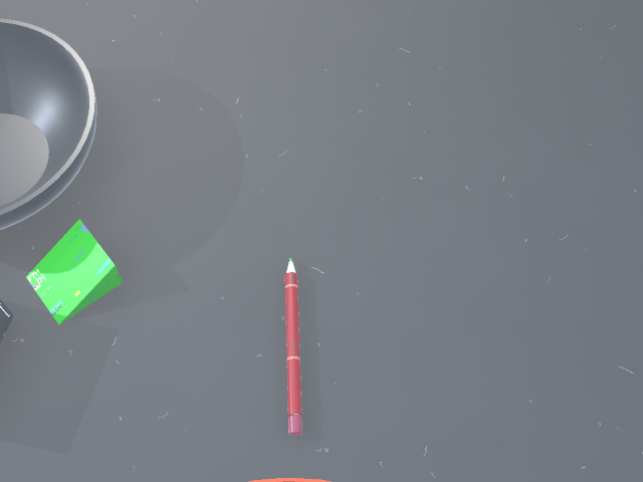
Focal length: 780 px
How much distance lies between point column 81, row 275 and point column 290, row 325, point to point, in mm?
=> 140 mm
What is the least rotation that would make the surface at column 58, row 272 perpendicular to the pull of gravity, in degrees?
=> 28°
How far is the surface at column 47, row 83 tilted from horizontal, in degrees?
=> 43°
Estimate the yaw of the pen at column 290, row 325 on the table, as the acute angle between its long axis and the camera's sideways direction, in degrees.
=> 88°
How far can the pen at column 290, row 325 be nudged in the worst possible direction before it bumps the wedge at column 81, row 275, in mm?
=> 108 mm
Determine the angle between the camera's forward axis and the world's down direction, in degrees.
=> 29°
